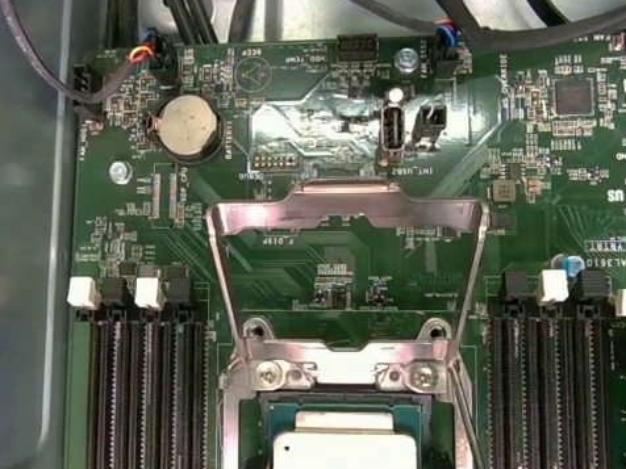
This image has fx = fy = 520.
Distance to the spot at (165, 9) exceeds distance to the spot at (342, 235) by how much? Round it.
About 0.03 m further away.
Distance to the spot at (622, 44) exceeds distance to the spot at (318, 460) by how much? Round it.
About 0.02 m further away.
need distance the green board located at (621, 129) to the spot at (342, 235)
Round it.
Close to 0.09 m.
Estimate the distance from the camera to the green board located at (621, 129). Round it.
Somewhere near 0.16 m.
